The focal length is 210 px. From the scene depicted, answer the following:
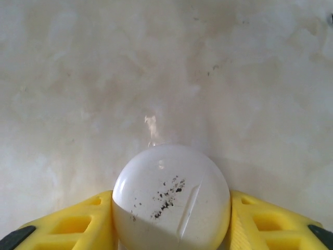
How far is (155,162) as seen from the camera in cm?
8.1

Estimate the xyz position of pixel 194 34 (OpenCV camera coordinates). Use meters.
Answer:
(0.016, -0.055, 0.121)

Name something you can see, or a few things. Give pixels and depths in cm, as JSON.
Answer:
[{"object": "charging case", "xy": [171, 179], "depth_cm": 7.8}]

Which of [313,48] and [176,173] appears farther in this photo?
[313,48]

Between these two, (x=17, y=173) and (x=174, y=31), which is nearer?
(x=17, y=173)

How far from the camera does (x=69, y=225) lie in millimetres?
69

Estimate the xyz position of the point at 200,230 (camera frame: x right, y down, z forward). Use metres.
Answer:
(0.012, 0.038, 0.074)

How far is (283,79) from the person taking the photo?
115 mm

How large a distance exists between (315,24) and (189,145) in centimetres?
11.0

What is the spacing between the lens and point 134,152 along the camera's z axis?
10.3 cm

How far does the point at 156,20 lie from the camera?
0.122 metres

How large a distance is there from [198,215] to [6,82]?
11.9 cm

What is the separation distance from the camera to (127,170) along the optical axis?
8.2 centimetres

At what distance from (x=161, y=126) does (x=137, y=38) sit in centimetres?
5.4

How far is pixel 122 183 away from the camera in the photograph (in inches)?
3.12

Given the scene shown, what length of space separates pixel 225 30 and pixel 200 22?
0.016 metres

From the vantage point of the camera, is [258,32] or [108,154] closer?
[108,154]

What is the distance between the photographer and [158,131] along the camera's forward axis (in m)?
0.106
